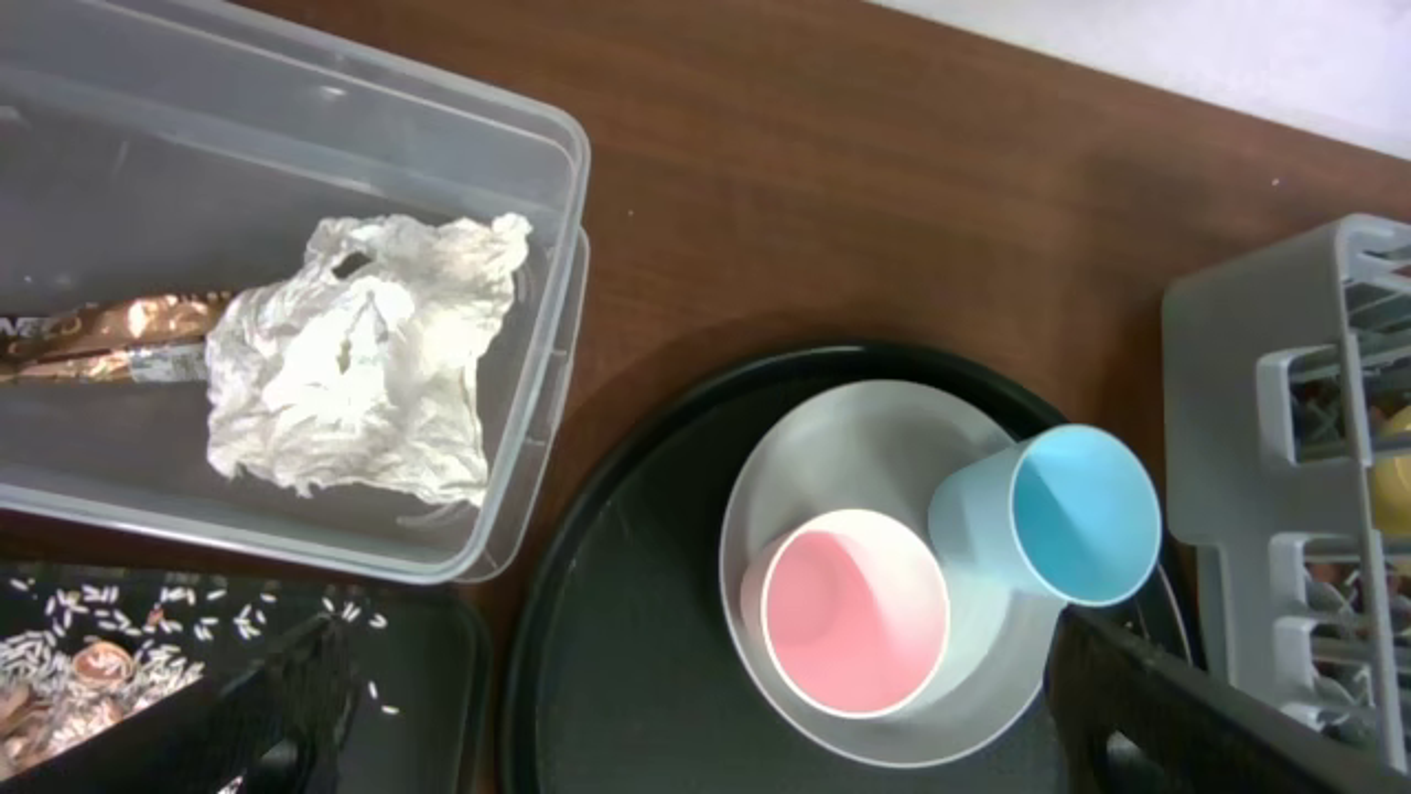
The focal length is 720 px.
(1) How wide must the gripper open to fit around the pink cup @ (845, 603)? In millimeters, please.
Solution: 76 mm
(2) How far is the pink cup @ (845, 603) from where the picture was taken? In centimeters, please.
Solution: 29.1 cm
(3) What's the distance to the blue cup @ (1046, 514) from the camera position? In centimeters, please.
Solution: 36.2 cm
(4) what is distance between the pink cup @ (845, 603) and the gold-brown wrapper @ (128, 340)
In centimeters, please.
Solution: 31.6 cm
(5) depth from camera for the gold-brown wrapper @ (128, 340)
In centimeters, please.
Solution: 29.6 cm
